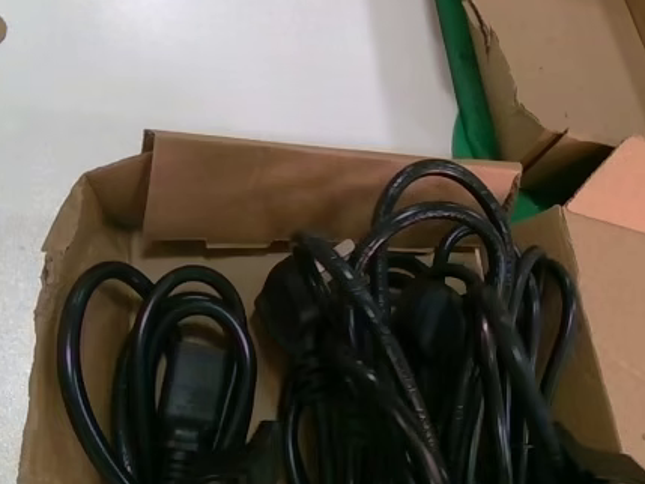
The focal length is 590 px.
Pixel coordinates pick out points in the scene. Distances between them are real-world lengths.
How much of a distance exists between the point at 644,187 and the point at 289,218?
7.75 inches

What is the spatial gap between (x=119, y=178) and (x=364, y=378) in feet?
0.39

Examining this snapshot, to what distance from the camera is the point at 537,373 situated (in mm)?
261

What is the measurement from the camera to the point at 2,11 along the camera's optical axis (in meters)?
0.28

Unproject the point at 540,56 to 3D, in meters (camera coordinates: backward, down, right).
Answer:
(-0.402, -0.132, 0.155)

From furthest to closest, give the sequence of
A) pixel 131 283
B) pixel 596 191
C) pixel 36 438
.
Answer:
1. pixel 596 191
2. pixel 131 283
3. pixel 36 438

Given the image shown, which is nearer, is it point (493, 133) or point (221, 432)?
point (221, 432)

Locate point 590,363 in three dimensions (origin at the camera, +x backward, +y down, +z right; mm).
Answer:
(-261, 55, 122)

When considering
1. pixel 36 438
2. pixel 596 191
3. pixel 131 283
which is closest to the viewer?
pixel 36 438

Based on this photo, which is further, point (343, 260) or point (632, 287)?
point (632, 287)

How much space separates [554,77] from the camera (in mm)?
398

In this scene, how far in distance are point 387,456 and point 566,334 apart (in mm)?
110

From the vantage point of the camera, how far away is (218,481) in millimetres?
126

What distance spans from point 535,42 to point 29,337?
0.36 meters

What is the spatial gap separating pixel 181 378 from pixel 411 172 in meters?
0.12

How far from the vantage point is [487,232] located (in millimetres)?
248

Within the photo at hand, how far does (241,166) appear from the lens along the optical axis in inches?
9.22

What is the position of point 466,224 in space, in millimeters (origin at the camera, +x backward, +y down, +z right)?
(-252, -8, 63)

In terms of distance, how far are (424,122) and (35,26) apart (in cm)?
20.8

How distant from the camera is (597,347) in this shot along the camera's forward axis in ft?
0.86

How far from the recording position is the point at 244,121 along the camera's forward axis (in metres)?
0.30

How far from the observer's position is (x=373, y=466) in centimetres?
21.6
